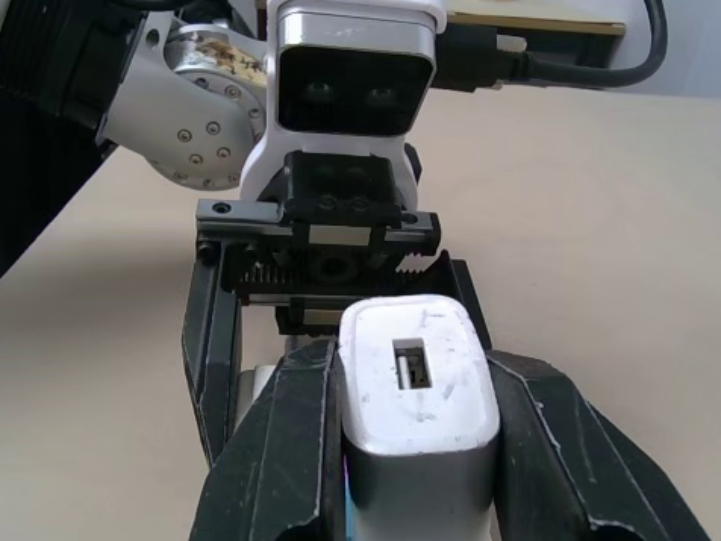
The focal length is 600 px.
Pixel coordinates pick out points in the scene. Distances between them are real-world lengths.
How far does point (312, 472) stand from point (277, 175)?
14.9 centimetres

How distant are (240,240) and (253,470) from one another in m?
0.123

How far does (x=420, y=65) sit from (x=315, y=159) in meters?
0.048

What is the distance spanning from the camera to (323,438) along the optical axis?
69 millimetres

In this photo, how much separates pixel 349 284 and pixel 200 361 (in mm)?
59

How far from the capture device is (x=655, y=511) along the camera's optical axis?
6.0cm

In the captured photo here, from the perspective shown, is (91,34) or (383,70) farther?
(91,34)

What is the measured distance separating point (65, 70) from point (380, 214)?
0.131 m

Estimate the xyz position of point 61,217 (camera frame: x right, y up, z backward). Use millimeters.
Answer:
(-165, 29, -335)

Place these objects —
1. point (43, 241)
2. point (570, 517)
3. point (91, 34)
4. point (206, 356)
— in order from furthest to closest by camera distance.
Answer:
point (43, 241) > point (91, 34) > point (206, 356) > point (570, 517)

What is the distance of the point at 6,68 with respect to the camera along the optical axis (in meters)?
0.218

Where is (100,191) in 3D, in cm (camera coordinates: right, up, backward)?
(-15.7, 4.7, -36.7)

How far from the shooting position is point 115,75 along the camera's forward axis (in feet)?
0.744

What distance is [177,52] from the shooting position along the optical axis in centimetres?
24.1

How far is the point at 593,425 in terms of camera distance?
0.071 metres

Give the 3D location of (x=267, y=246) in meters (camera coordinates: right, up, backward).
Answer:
(-0.028, 0.007, -0.186)

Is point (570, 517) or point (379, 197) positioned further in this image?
point (379, 197)

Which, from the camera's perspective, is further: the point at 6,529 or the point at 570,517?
the point at 6,529

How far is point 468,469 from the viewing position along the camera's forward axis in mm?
79

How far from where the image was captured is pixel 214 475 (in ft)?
0.212

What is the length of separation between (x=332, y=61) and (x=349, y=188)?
4.1cm

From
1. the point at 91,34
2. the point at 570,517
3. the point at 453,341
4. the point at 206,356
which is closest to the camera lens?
the point at 570,517

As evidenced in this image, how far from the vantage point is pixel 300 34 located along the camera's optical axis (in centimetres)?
15.0
